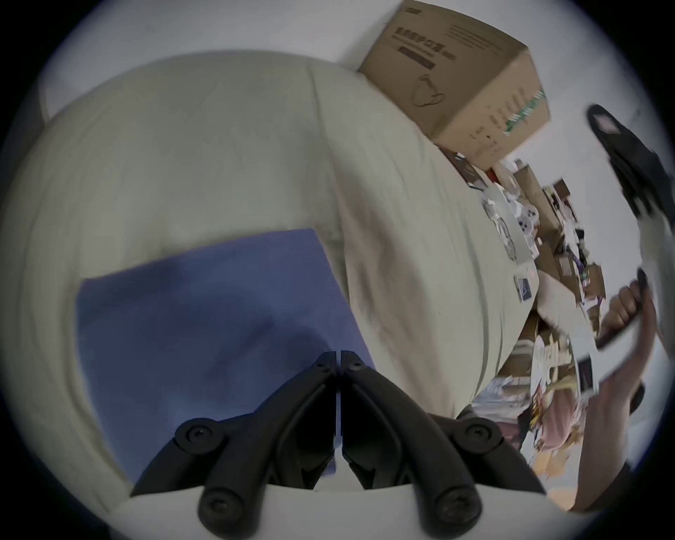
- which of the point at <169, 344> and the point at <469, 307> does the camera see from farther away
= point at <469, 307>
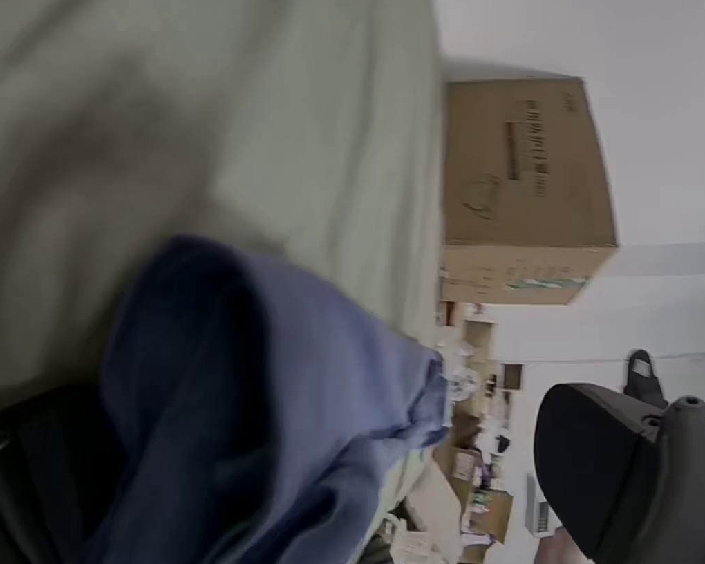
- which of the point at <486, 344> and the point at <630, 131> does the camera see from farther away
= point at <486, 344>
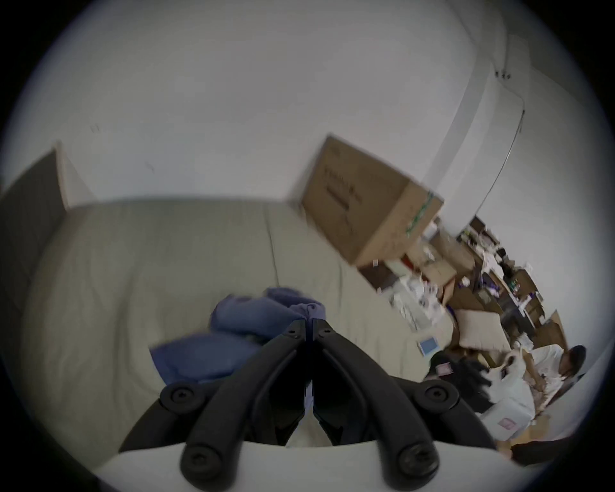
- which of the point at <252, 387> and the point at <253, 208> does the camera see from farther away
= point at <253, 208>
